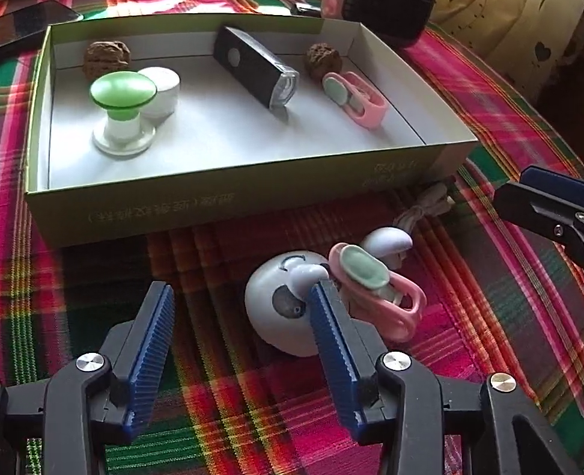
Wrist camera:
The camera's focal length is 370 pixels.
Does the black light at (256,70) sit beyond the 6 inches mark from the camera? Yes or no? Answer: yes
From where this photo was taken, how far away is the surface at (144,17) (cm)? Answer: 19.2 centimetres
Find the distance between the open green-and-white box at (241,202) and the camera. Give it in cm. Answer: 15.5 centimetres
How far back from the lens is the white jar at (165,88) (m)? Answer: 0.178 metres
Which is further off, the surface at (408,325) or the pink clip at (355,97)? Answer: the pink clip at (355,97)
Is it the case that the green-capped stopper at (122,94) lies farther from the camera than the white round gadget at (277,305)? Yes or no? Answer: yes
